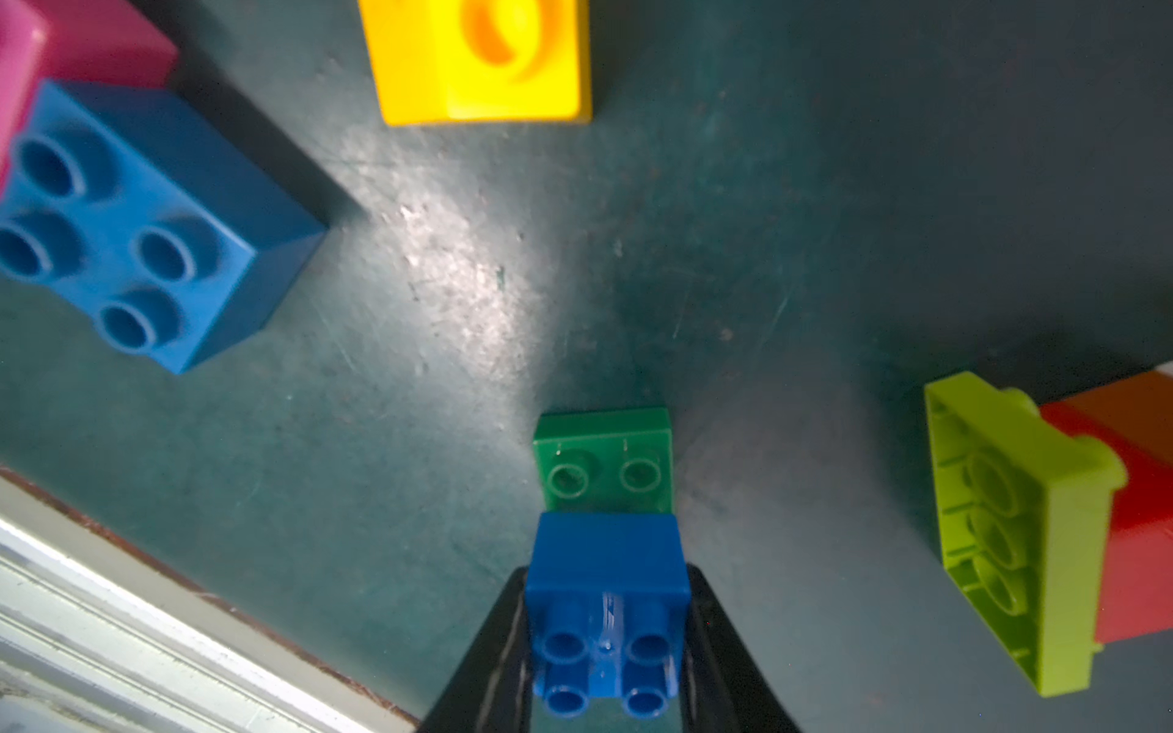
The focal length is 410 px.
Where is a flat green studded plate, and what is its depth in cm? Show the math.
Position in the image: (603, 456)
Edges: (536, 463), (672, 460)
Size in the image = sqrt((672 - 536)^2 + (463 - 460)^2) = 136 px
Real size: about 3.1 cm
Depth = focal length * real size / size in the image = 410 * 3.1 / 136 = 9.3 cm
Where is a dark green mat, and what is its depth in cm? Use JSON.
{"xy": [826, 221], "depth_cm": 8.3}
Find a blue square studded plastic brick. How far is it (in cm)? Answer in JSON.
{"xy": [606, 566], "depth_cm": 7.9}
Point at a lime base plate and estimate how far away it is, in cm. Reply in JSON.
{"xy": [1015, 532], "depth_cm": 8.3}
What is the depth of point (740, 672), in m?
0.06
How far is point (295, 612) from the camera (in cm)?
13.7
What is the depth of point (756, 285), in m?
0.09
